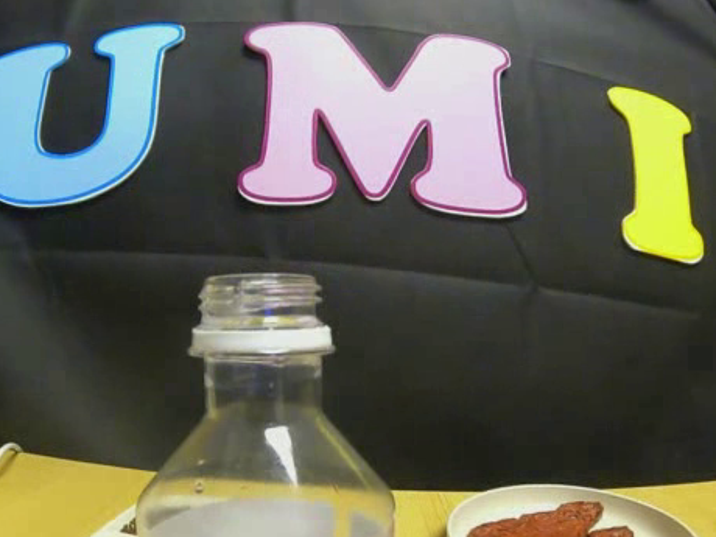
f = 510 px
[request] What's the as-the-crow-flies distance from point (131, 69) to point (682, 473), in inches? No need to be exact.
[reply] Roughly 39in.
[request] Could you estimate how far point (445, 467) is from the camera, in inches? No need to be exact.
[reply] Roughly 22in.
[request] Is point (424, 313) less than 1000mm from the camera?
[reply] Yes.
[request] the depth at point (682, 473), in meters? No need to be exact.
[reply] Roughly 0.58m.
